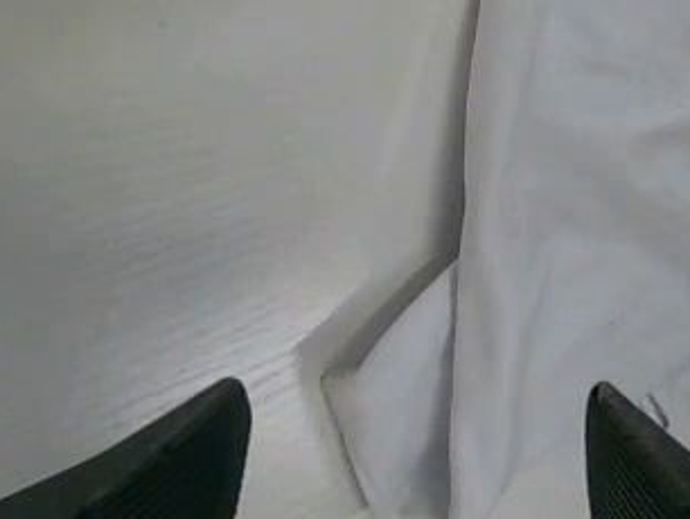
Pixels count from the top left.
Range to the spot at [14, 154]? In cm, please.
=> That's 22.3 cm.
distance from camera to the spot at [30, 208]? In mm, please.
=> About 227 mm from the camera.
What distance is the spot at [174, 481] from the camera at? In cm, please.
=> Roughly 11.5 cm from the viewpoint.
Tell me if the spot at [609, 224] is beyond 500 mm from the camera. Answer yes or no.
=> No
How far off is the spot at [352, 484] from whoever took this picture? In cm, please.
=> The camera is 30.8 cm from the spot at [352, 484].
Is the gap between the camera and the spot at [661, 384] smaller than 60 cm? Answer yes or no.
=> Yes
